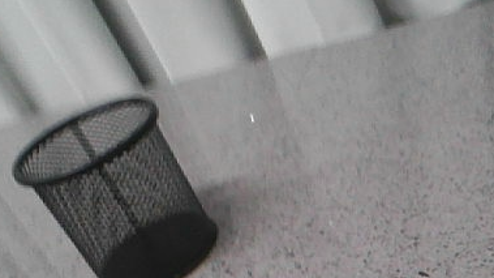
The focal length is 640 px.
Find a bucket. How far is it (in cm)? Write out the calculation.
Pixel: (116, 196)
Edge pixels: (64, 229), (181, 170)
Apparent span = √((181 - 64)² + (229 - 170)²) = 131 px
Physical span ≈ 7.5 cm
Depth = focal length × physical span / apparent span = 640 × 7.5 / 131 = 36.6 cm
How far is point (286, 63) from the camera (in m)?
0.632
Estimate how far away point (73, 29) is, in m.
0.699
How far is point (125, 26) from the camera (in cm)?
71.3
